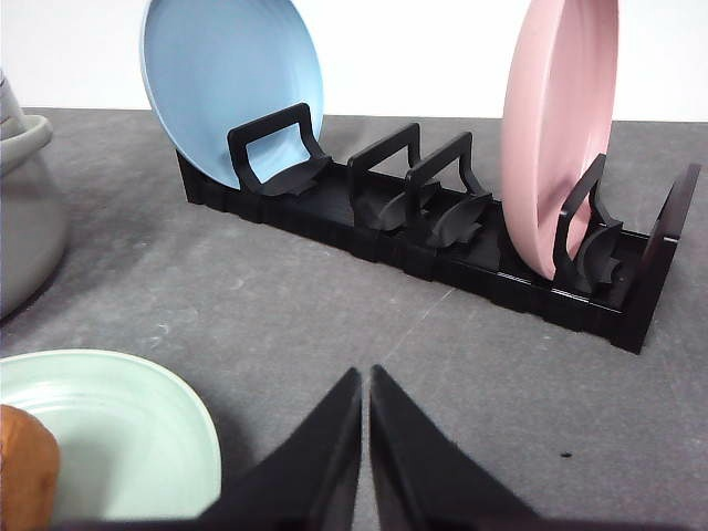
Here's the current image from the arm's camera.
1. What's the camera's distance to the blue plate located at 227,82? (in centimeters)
46.3 cm.
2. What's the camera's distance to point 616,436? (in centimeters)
25.2 cm.
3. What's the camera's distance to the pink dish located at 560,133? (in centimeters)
37.0 cm.
